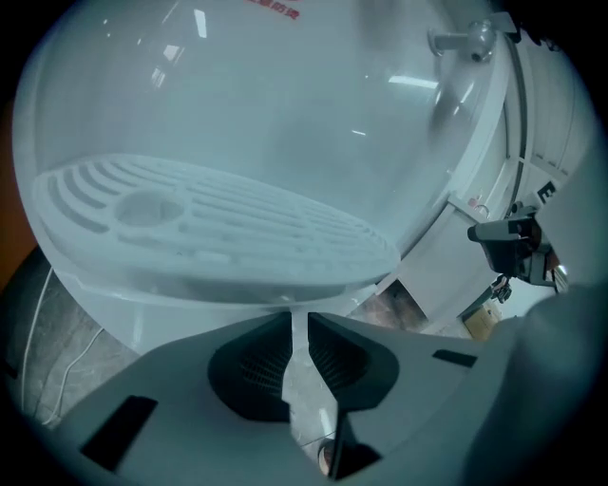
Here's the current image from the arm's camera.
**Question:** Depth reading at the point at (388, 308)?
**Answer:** about 873 millimetres

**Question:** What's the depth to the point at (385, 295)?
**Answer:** about 983 millimetres

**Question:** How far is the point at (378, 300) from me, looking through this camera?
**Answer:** about 897 millimetres

